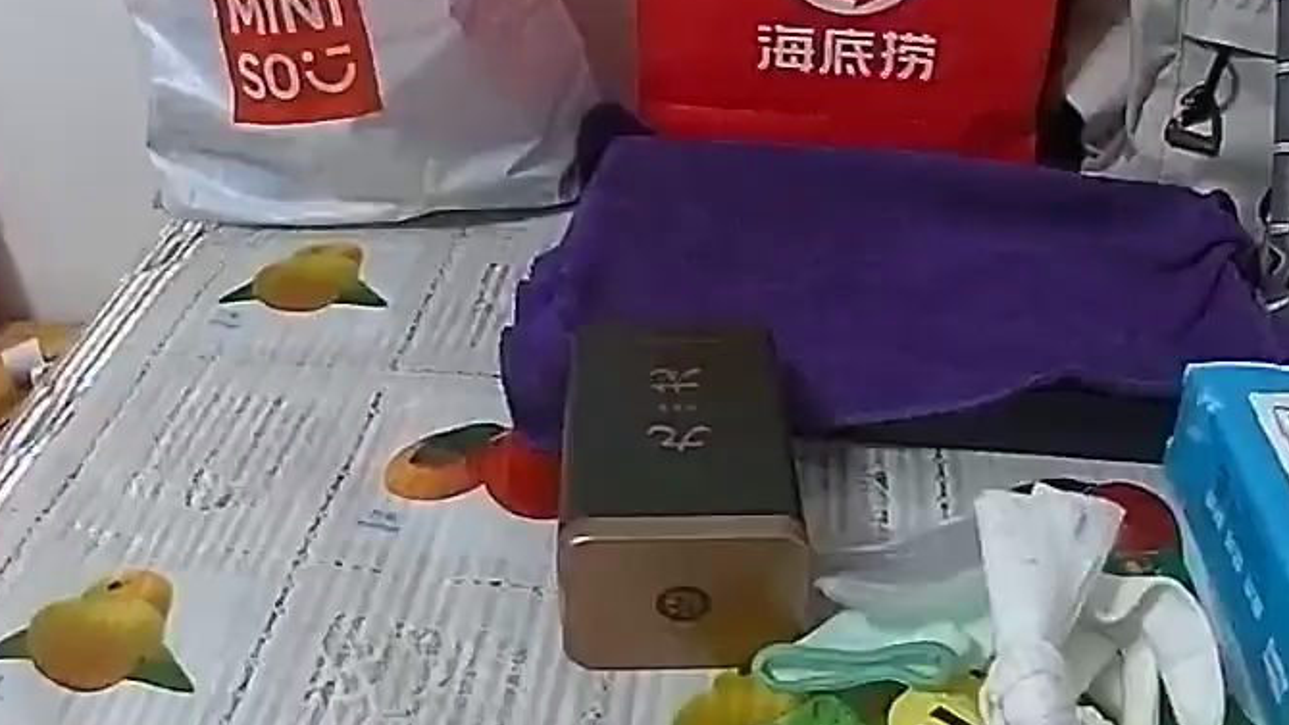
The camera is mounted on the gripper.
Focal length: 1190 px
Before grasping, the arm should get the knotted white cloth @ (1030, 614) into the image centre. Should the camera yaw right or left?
right
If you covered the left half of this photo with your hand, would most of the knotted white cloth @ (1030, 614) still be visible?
yes
